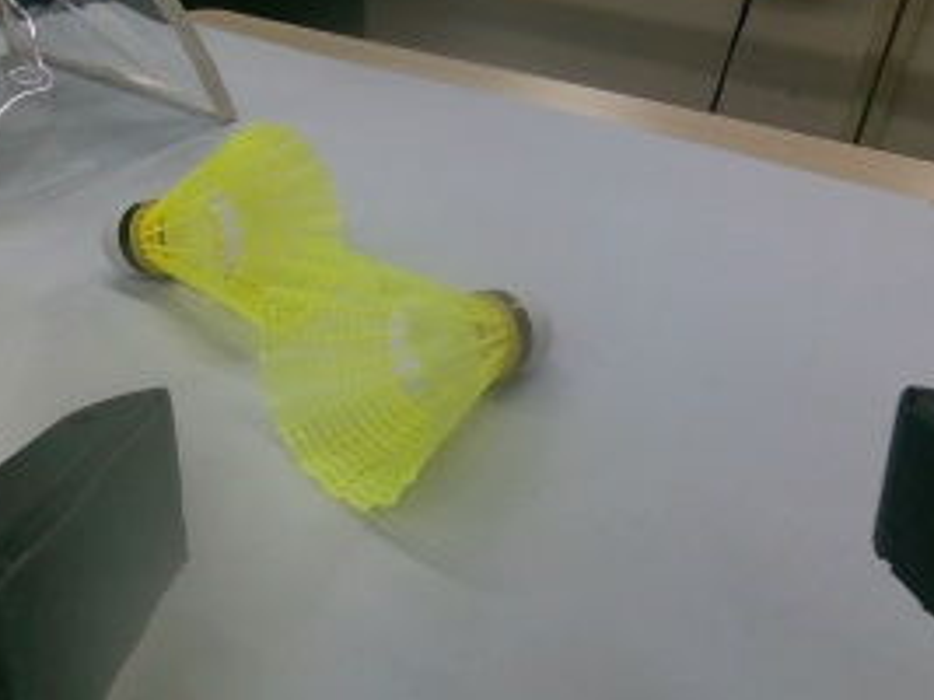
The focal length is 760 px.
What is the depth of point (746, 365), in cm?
23.7
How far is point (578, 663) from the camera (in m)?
0.159
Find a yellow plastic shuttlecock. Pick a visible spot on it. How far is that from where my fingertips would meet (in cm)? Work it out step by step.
Where the fingertips would meet: at (521, 410), depth ≈ 11.2 cm
Yellow plastic shuttlecock: at (376, 372), depth ≈ 21.4 cm
Forward = object depth - fingertip depth = 21.4 - 11.2 = 10.2 cm
Right of the fingertips ≈ -3.3 cm
Down from the fingertips ≈ -0.5 cm
Straight-line distance = √(forward² + right² + down²) = √(10.2² + (-3.3)² + (-0.5)²) = 10.7 cm
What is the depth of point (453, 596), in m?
0.171
